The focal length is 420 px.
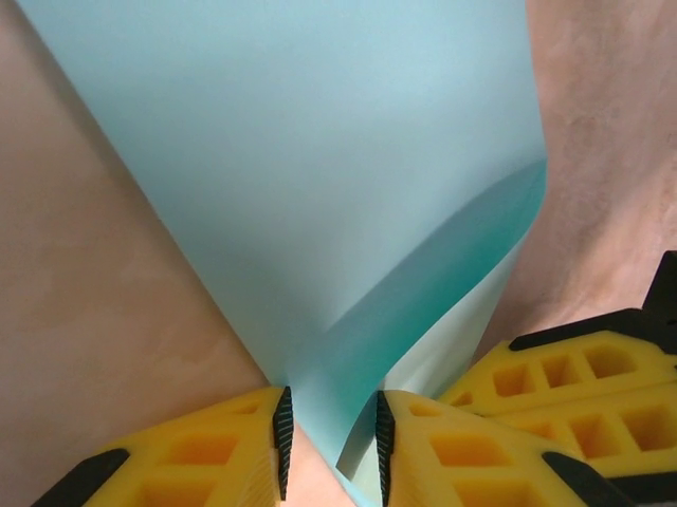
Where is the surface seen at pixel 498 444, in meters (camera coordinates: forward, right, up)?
(0.068, 0.027, -0.031)

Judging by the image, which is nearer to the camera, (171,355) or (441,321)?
(171,355)

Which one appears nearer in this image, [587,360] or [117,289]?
[117,289]

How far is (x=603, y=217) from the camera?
7.07 inches

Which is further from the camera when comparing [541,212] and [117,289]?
[541,212]

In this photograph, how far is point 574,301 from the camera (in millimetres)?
188

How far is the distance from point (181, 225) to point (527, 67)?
0.104 meters

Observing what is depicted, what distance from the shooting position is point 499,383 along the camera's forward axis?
0.386ft

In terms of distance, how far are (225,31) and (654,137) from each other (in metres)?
0.203

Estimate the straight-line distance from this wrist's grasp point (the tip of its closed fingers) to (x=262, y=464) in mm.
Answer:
28

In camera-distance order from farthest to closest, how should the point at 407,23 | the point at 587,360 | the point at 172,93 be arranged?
1. the point at 587,360
2. the point at 407,23
3. the point at 172,93

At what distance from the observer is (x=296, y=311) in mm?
93

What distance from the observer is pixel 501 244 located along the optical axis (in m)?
0.135

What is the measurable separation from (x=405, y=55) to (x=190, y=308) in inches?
2.74

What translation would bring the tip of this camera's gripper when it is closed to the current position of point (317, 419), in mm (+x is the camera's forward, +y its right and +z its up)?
(13, -4, -8)

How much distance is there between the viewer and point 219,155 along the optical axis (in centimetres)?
7.3

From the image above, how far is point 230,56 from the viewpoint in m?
0.069

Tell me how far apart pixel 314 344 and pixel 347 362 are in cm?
1.3

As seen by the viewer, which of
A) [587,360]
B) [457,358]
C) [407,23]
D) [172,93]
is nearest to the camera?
[172,93]

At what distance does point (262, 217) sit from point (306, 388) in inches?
1.78

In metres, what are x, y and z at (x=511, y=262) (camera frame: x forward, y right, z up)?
(0.143, 0.062, -0.002)

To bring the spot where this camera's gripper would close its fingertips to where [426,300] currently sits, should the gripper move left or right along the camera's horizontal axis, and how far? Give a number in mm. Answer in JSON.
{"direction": "right", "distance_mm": 26}

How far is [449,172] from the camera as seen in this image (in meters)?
0.110

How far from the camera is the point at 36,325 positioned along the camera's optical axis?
0.209ft

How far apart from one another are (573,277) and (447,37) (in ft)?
0.424

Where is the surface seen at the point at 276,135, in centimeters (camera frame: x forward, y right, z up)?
(7.8, -1.0, 2.3)

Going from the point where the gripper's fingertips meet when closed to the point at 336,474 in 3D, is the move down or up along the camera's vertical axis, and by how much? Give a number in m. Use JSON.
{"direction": "down", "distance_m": 0.028}
